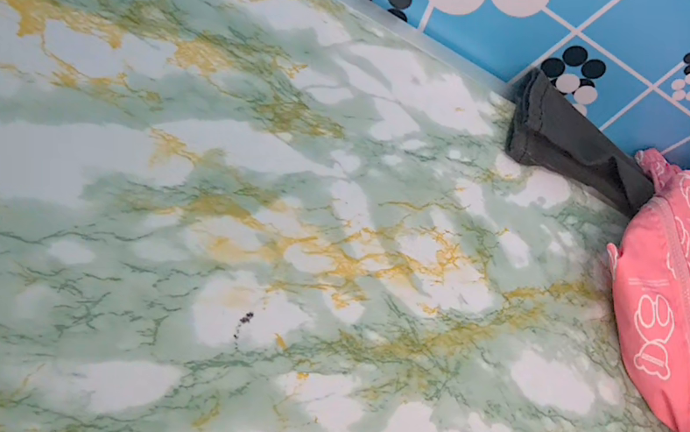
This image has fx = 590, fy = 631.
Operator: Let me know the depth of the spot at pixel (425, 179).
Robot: The depth is 45.9 centimeters.
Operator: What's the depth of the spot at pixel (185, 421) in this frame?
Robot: About 33.5 centimeters.
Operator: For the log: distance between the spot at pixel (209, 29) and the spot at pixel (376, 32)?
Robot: About 12.9 centimeters, straight-line.
